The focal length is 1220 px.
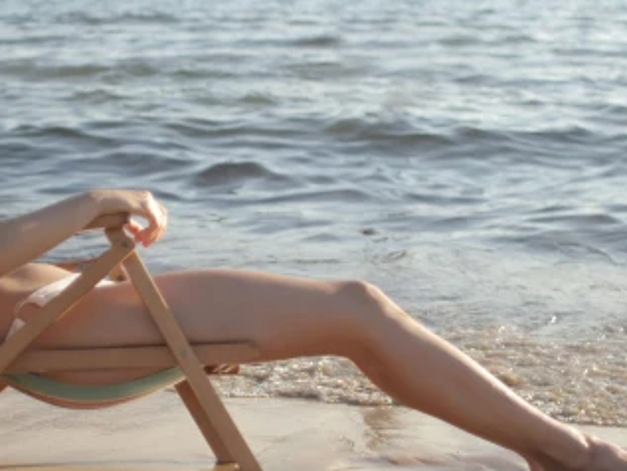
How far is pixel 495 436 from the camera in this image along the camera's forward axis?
3.38m

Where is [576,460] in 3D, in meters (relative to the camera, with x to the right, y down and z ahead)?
(0.73, 0.62, 3.41)

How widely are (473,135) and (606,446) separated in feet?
25.2

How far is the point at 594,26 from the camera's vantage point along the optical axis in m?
28.6

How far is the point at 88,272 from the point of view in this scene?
3081mm

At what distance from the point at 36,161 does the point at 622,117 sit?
5808 millimetres

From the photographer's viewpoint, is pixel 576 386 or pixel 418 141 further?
pixel 418 141

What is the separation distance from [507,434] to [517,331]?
197cm

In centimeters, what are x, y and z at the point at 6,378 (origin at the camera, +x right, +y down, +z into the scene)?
(-82, 38, 325)

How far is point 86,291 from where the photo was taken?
314cm

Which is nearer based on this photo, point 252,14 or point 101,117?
point 101,117

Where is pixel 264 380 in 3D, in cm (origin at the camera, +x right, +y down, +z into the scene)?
(-19, 56, 467)

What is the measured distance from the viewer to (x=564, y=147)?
10561 millimetres

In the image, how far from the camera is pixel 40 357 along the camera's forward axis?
3194 mm

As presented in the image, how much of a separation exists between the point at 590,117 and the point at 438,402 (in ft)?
30.6

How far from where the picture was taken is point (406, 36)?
2418 cm

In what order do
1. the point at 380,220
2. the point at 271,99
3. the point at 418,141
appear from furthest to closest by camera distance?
the point at 271,99 → the point at 418,141 → the point at 380,220

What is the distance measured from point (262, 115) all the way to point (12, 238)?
946 centimetres

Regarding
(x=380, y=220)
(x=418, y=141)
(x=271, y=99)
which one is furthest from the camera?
(x=271, y=99)

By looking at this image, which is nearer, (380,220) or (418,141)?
(380,220)

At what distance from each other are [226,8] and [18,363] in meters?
36.8

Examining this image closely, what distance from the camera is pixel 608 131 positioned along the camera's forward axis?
1130cm

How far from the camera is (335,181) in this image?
29.6 feet
